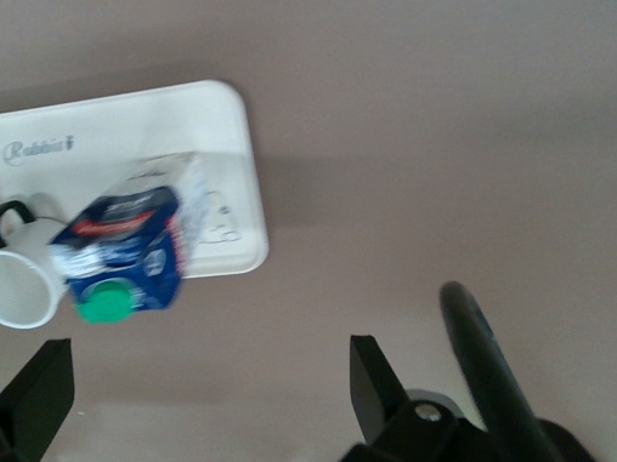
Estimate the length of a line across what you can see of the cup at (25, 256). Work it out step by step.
Actual span ≈ 11.7 cm
Edge pixels: (1, 322), (40, 219)
Span in the image = √((40 - 1)² + (322 - 219)²) = 110 px
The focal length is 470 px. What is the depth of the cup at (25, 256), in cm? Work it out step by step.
Distance = focal length · actual span / span in the image = 470 · 11.7 / 110 = 50.0 cm
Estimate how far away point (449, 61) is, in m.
0.435
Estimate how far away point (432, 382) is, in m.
0.580
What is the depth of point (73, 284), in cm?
31.6
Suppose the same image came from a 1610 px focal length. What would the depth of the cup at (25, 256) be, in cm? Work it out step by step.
Distance = focal length · actual span / span in the image = 1610 · 11.7 / 110 = 171.2 cm
